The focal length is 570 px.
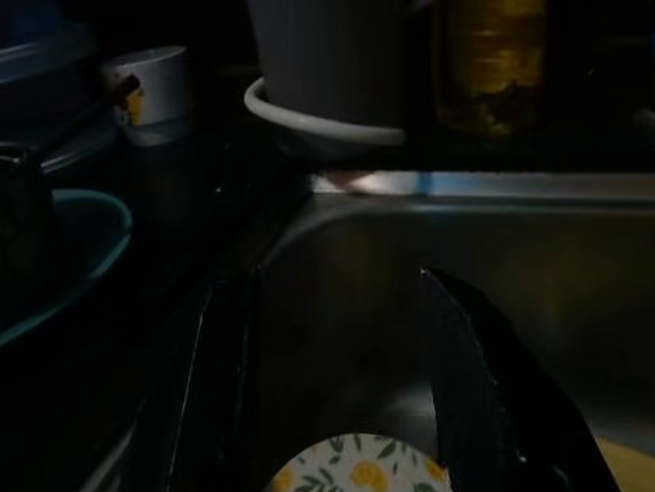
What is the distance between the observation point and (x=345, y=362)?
439mm

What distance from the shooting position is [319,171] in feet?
1.471

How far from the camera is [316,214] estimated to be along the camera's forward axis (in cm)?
42.4

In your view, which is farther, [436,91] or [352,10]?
[436,91]

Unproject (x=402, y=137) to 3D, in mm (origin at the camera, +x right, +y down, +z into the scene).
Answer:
(54, -79, 409)

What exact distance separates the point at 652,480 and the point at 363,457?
0.172 m

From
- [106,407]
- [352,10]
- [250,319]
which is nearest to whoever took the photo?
[250,319]

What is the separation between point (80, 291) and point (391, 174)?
24.1 cm

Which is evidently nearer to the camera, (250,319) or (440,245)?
(250,319)

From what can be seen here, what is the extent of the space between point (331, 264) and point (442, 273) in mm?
307

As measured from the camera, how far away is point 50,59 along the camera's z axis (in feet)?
1.498

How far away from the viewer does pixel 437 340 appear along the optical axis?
10.2cm

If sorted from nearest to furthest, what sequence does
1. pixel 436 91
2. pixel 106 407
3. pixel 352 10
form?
pixel 106 407
pixel 352 10
pixel 436 91

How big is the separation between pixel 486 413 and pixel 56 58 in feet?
1.618

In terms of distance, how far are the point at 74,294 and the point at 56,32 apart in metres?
0.301

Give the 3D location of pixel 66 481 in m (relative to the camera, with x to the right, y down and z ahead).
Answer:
(-0.106, 0.096, 0.230)

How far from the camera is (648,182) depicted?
0.379 metres

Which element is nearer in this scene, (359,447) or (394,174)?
(359,447)

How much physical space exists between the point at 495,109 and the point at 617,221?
122 millimetres

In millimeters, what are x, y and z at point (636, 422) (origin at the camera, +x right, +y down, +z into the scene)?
(220, 125, 425)

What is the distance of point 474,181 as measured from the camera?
1.355 ft

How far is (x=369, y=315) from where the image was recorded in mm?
428

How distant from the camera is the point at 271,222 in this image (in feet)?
1.325
